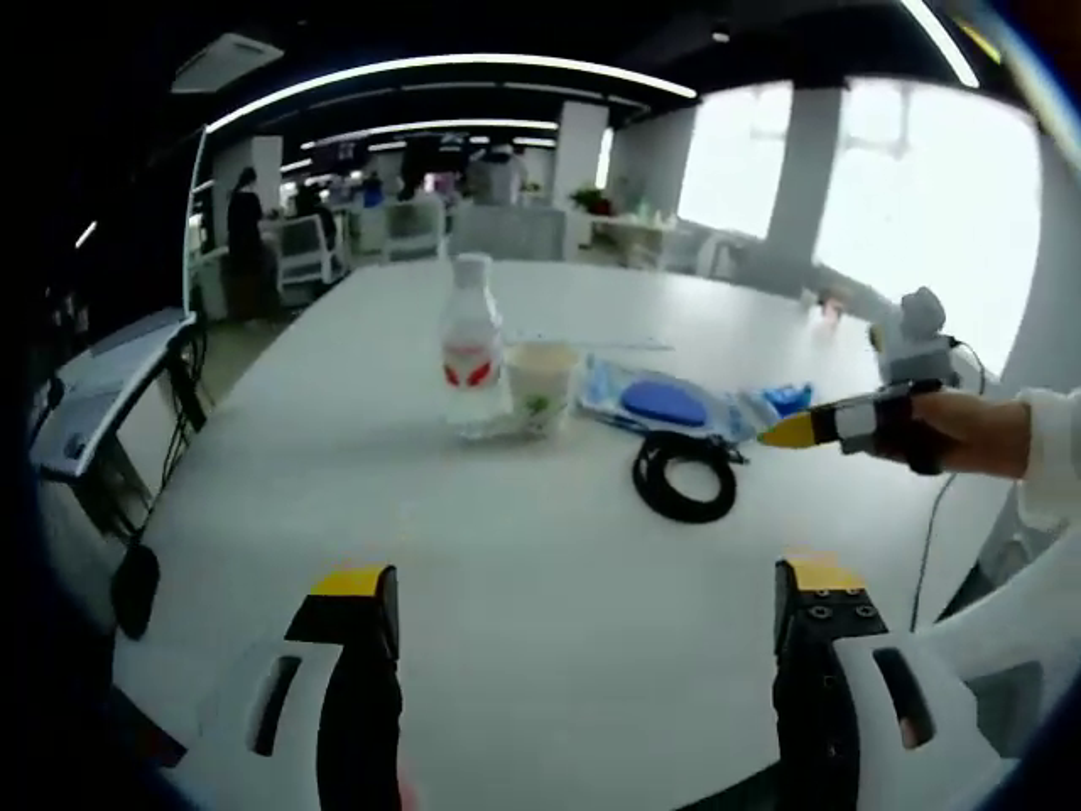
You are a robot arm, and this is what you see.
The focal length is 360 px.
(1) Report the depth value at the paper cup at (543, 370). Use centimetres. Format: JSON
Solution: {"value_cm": 31.6}
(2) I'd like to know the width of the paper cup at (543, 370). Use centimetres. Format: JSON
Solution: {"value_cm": 5.7}
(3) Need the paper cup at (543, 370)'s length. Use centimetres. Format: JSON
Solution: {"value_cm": 9.2}
